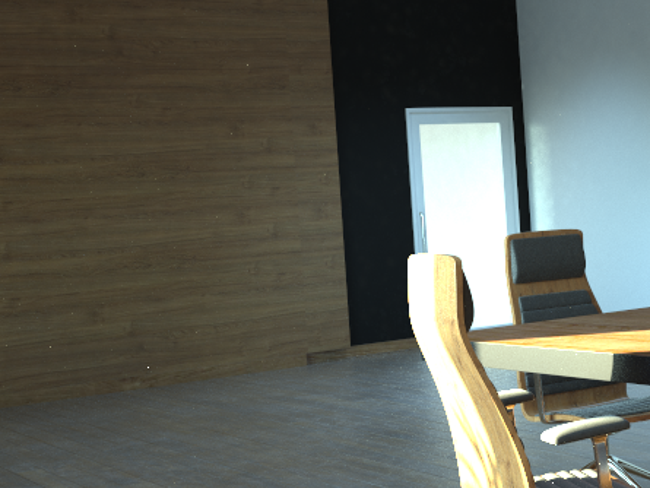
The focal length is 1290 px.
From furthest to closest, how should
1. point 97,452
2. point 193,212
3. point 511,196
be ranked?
point 511,196
point 193,212
point 97,452

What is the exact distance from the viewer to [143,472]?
6.71 m

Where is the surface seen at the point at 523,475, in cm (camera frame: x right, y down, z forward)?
(51, 59, 327)

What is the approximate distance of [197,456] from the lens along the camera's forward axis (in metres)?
7.05

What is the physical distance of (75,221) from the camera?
10.0m

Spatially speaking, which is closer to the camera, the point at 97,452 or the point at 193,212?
the point at 97,452

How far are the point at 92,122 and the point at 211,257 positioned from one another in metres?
1.43

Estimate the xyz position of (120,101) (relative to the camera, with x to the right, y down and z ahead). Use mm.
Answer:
(-1581, -1109, 10202)

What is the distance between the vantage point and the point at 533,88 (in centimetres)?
1209

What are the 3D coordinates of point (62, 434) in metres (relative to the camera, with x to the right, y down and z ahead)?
(-1.62, 1.18, 8.20)

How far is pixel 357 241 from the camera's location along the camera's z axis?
37.2 ft

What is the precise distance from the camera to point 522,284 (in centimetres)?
529

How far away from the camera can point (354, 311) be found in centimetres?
1131

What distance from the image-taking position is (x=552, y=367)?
12.8ft

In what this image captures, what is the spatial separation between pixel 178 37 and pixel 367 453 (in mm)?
4812

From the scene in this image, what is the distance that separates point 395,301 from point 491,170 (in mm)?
1634

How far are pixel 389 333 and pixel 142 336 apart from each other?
7.66 ft

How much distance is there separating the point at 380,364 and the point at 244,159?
2015 mm

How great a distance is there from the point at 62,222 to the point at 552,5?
16.1ft

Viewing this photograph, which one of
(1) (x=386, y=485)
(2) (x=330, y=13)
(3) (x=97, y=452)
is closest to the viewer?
(1) (x=386, y=485)

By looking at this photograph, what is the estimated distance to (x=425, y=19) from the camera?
11.7 m

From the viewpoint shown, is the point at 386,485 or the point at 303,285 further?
the point at 303,285

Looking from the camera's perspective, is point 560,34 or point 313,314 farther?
point 560,34
